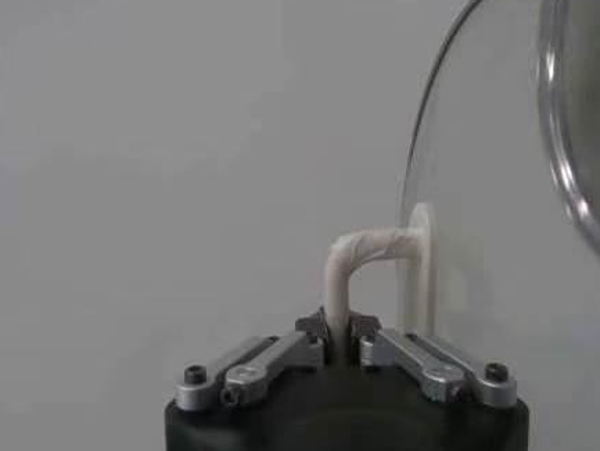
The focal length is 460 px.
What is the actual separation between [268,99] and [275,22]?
8.8 cm

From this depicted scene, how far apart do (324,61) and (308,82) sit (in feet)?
0.10

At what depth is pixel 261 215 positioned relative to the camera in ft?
1.77

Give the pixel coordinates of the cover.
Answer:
(487, 237)

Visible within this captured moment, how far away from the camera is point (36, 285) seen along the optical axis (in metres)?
0.55

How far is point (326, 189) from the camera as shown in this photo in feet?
1.76

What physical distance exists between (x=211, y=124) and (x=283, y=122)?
84 mm

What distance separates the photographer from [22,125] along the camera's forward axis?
21.07 inches

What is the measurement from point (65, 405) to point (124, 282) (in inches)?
6.60

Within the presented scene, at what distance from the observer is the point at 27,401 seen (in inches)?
22.00

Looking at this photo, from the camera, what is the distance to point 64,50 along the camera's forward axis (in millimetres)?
528

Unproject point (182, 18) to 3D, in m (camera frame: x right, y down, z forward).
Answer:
(-0.136, -0.239, 0.524)

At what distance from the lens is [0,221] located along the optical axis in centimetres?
54.6

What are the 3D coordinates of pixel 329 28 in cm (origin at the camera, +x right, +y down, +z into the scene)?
(3.4, -22.9, 52.5)

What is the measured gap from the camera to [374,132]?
0.53m
